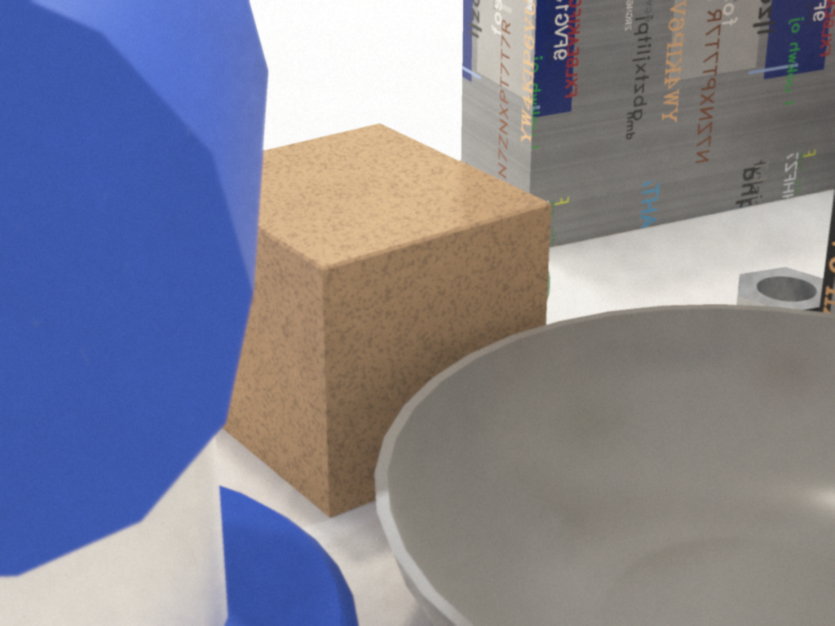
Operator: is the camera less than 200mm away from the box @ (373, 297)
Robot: nope
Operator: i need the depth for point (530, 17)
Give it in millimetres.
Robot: 563mm
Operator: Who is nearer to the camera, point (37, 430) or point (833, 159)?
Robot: point (37, 430)
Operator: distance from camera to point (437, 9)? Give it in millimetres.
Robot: 919mm
